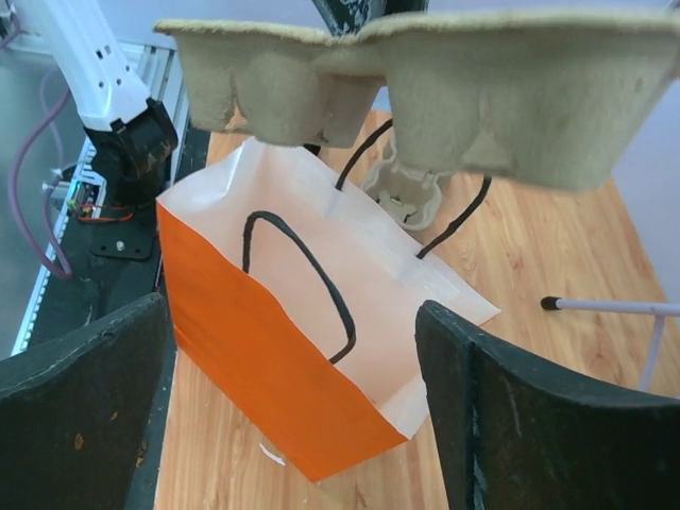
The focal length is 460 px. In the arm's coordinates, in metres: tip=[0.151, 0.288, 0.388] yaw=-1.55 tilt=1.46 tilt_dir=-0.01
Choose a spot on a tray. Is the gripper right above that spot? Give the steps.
Tray: at (458, 86)
Going straight down, the gripper lands at: (219, 470)
Offset right in the image ≈ 0.038 m
Offset up in the image ≈ 0.048 m
Image right, in the arm's axes = (cos(yaw), sin(yaw)) = (cos(-1.55), sin(-1.55)) = (0.021, -1.000)
Image up, in the arm's axes = (-sin(yaw), cos(yaw)) = (1.000, 0.021)
Move = offset right * image right + offset up * image up = 0.038 * (0.021, -1.000) + 0.048 * (1.000, 0.021) = (0.049, -0.037) m
New position = tip + move = (0.151, 0.288) + (0.049, -0.037) = (0.200, 0.251) m
Length of the move = sqrt(0.049^2 + (-0.037)^2) = 0.061 m
Lined up (within 0.02 m)? 0.061 >= 0.02, so no
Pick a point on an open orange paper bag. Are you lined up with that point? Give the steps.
Open orange paper bag: at (267, 352)
Going straight down, the gripper lands at: (219, 470)
Offset right in the image ≈ 0.014 m
Offset up in the image ≈ 0.047 m
Image right, in the arm's axes = (cos(yaw), sin(yaw)) = (cos(-1.55), sin(-1.55)) = (0.021, -1.000)
Image up, in the arm's axes = (-sin(yaw), cos(yaw)) = (1.000, 0.021)
Move = offset right * image right + offset up * image up = 0.014 * (0.021, -1.000) + 0.047 * (1.000, 0.021) = (0.047, -0.013) m
New position = tip + move = (0.151, 0.288) + (0.047, -0.013) = (0.198, 0.275) m
Length of the move = sqrt(0.047^2 + (-0.013)^2) = 0.049 m
Lined up (within 0.02 m)? 0.049 >= 0.02, so no
